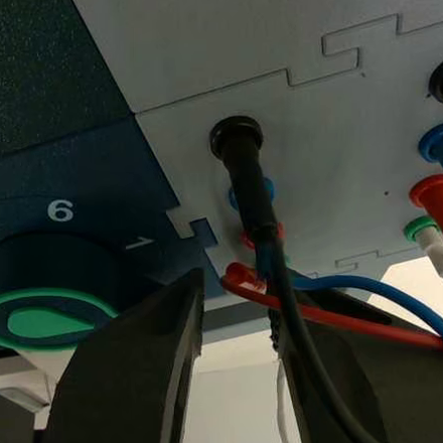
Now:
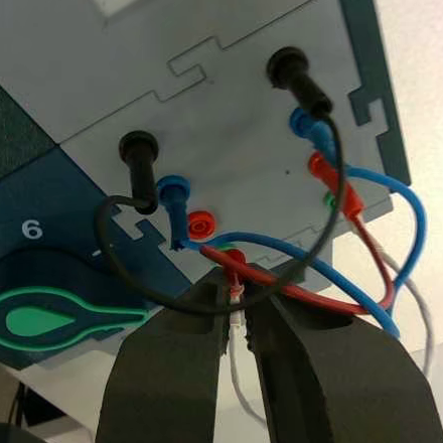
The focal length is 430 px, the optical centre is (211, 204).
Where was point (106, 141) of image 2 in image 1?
[198, 121]
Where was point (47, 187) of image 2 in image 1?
[99, 165]
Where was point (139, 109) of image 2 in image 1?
[258, 89]
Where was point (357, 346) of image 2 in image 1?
on the gripper
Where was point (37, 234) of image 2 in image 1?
[66, 216]
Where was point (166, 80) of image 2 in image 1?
[310, 58]
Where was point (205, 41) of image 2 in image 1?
[383, 19]
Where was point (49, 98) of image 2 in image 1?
[146, 50]
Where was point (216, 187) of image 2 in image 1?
[302, 197]
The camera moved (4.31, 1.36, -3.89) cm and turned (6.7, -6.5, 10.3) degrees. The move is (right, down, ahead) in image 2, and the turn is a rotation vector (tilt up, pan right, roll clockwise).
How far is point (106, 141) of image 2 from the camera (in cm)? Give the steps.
Same point in image 1: (198, 121)
Lens distortion: small
With the camera's turn undone = (198, 121) rotated by (-6.7, 6.5, -10.3) degrees = (237, 171)
Shift in x = 237 - 106 = 131 px
Pixels from centre = 237 - 211 = 26 px
Depth = (focal length * move right - pixels from centre * move ahead) / shift = (430 * 4.31 - 26 * (-3.89)) / 131 = (1853.3 - (-101.14)) / 131 = 1954.44 / 131 = 14.9 cm
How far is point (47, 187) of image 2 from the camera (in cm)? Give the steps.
Same point in image 1: (99, 165)
Lens distortion: small
With the camera's turn undone = (99, 165) rotated by (-6.7, 6.5, -10.3) degrees = (149, 231)
Shift in x = 149 - 47 = 102 px
Pixels from centre = 149 - 211 = -62 px
Depth = (focal length * move right - pixels from centre * move ahead) / shift = (430 * 4.31 - (-62) * (-3.89)) / 102 = (1853.3 - 241.18) / 102 = 1612.12 / 102 = 15.8 cm
